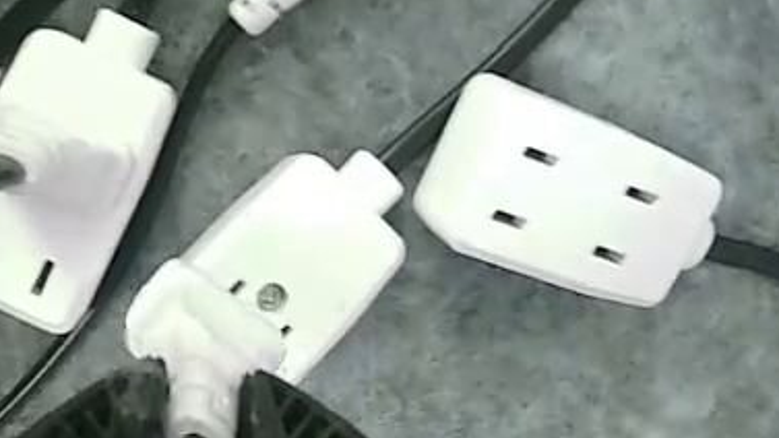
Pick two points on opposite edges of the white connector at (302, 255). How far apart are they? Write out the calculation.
Real span ≈ 3.6 cm
Opposite edges: (249, 308), (387, 171)
Apparent span = √((387 − 249)² + (308 − 171)²) = 194 px
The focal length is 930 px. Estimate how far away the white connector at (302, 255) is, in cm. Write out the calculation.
Distance = focal length × real span / apparent span = 930 × 3.6 / 194 = 17.3 cm
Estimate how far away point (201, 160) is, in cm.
18.2
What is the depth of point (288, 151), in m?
0.182
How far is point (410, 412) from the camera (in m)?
0.196
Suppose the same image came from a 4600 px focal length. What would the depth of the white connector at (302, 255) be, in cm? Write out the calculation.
Distance = focal length × real span / apparent span = 4600 × 3.6 / 194 = 85.4 cm
